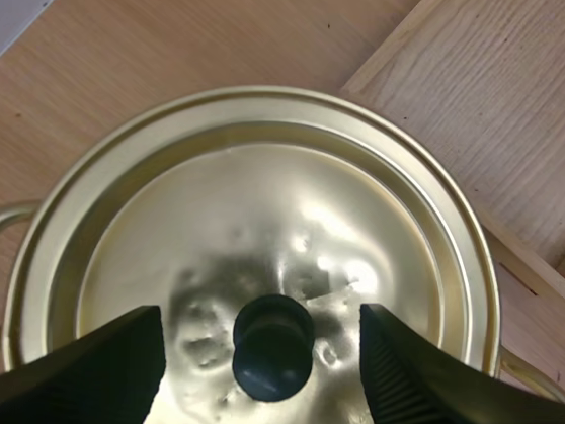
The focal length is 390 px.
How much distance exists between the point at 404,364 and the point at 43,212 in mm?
120

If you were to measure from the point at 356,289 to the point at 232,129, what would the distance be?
0.237ft

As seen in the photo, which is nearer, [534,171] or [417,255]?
[417,255]

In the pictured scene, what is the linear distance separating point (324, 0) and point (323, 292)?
0.166 m

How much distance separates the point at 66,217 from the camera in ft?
0.435

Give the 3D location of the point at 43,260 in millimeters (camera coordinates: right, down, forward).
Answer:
(-78, 16, 131)

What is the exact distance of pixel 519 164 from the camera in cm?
20.9

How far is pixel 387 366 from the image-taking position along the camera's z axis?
9.4 centimetres

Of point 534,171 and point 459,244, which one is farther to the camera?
point 534,171

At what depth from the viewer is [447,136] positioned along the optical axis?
209mm

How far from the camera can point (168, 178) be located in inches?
5.53

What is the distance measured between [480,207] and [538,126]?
6.4 centimetres

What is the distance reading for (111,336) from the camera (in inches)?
3.86

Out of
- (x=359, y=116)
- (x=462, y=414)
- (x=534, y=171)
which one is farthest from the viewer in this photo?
(x=534, y=171)

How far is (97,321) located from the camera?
141 millimetres

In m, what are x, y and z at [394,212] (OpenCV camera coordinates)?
(0.041, 0.000, 0.143)

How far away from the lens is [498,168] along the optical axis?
0.686 ft

